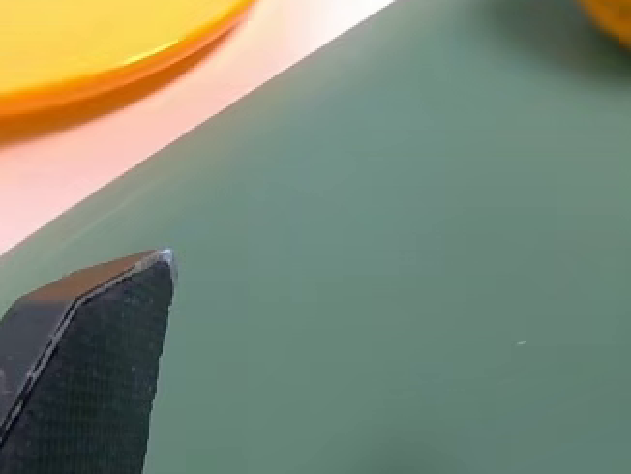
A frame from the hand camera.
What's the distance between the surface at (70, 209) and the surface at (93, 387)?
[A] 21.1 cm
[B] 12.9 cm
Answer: B
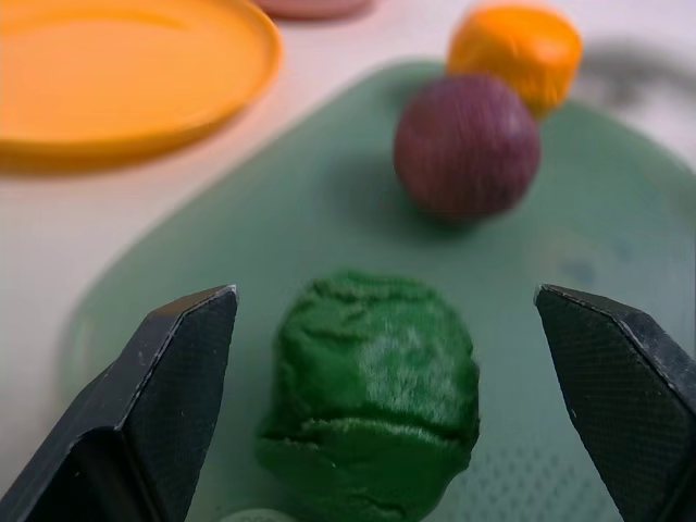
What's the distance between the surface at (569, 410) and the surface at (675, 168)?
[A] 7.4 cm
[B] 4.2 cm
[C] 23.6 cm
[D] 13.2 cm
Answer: C
